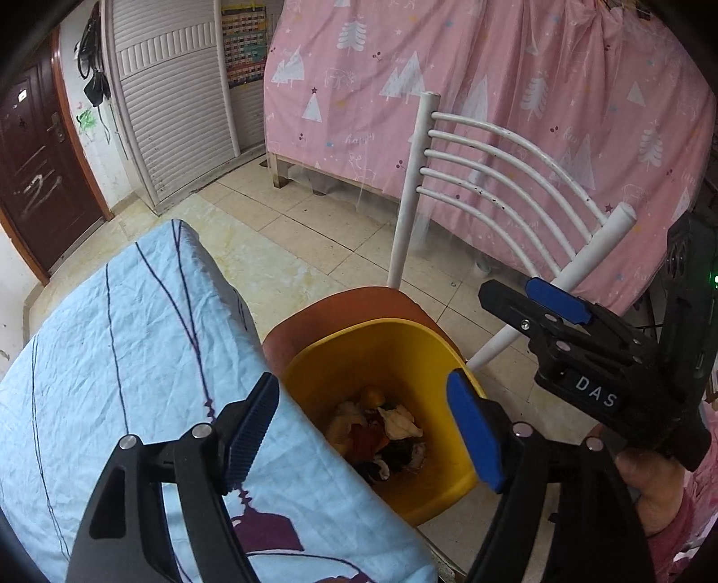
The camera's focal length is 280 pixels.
Which object lies further away from the lens, point [236, 238] or point [156, 275]? Answer in a sentence. -> For point [236, 238] versus point [156, 275], the deeper object is point [236, 238].
Please report how much more distance separates the camera from point [461, 275] than from point [485, 140]. Answer in a sentence. -> The depth offset of point [461, 275] relative to point [485, 140] is 45.4 centimetres.
distance camera point [532, 333]
Answer in a sentence. -> The scene depth at point [532, 333] is 12.0 centimetres.
Can you tell if point [419, 157] is closer to the camera than point [449, 212]? -> Yes.
What's the distance between point [419, 157] and point [449, 212]? Answer in a sentence. -> Point [419, 157] and point [449, 212] are 67.4 centimetres apart.
For the log: distance between point [236, 238] and point [532, 333]? Answer in a sentence. -> The actual distance between point [236, 238] and point [532, 333] is close to 146.2 centimetres.
